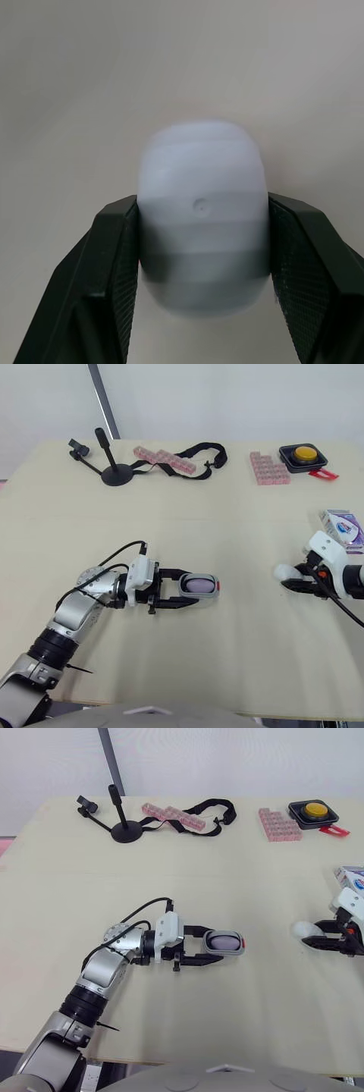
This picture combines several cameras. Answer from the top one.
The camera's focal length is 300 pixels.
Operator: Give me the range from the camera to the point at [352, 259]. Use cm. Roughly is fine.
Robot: 6 cm, roughly.
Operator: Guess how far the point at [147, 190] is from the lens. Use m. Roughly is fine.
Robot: Maybe 0.08 m.
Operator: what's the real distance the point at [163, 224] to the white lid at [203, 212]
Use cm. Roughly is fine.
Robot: I get 1 cm.
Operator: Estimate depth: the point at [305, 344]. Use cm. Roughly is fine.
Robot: That's 7 cm.
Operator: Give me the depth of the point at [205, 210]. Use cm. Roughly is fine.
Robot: 8 cm, roughly.
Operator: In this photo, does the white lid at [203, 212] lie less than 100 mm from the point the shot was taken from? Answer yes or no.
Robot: yes
